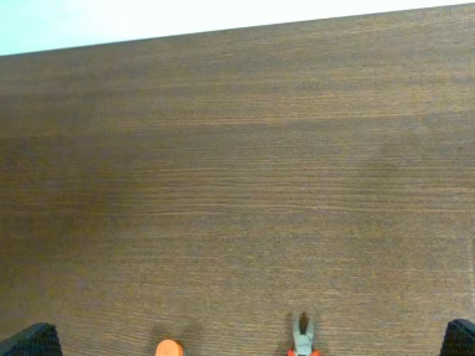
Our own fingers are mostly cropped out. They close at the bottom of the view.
### what correction lines the end effector up with the red-black pliers? horizontal and vertical
Answer in millimetres. Number only. Use signs: + is right and up.
[36, -175]

### In gripper-forward terms, how far away is the red-black pliers from the tips? Answer in millimetres. Number only.
160

